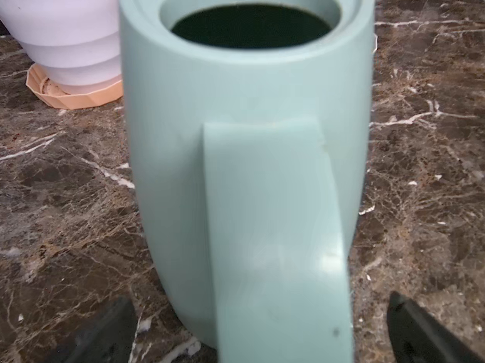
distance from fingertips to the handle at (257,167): 62 millimeters
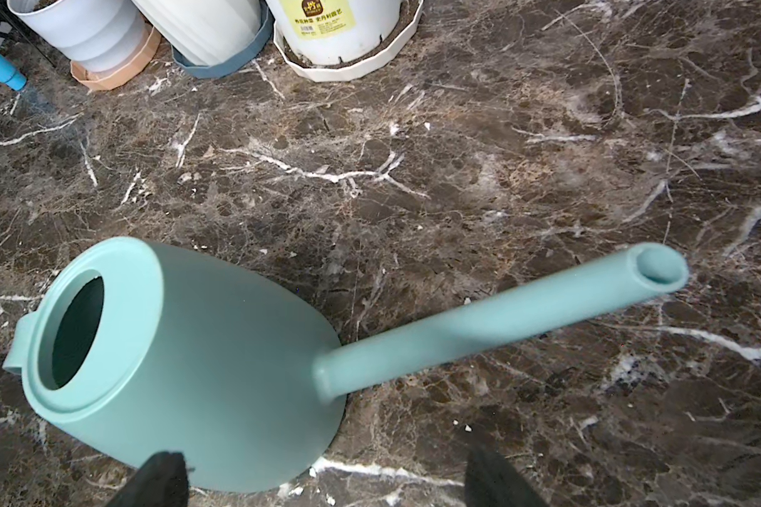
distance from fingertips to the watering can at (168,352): 103 millimeters
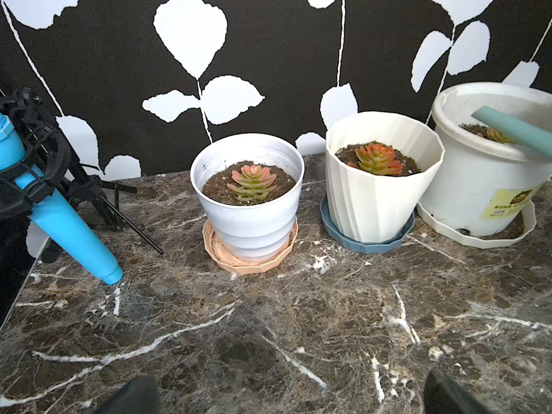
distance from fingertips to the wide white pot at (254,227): 214 millimeters
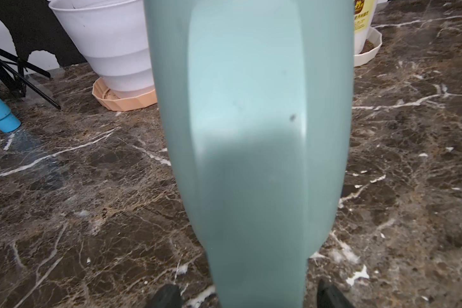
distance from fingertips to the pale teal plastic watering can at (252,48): 89 millimeters
